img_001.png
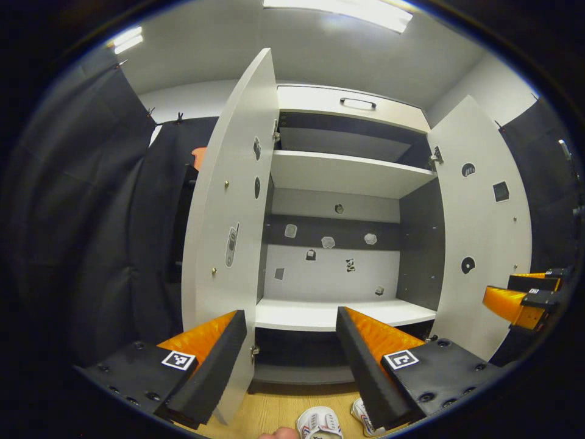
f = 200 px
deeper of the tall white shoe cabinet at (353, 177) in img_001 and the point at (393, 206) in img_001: point at (393, 206) in img_001
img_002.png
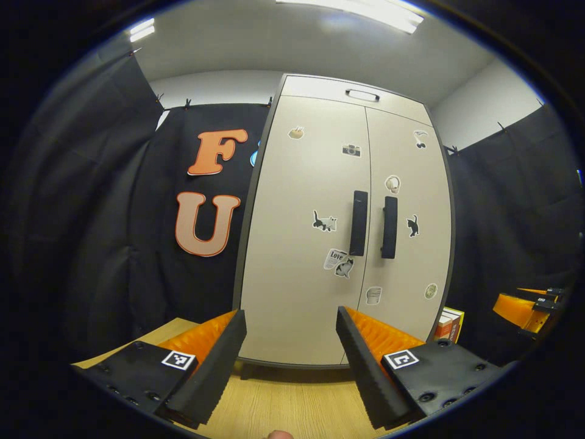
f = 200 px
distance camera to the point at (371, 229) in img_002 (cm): 39
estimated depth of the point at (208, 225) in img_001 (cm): 15
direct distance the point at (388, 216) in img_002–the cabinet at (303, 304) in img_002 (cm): 27
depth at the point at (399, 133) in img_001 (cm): 50
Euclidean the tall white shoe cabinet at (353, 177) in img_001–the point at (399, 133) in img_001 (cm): 24
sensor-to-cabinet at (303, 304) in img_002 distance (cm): 37
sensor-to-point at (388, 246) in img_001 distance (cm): 67
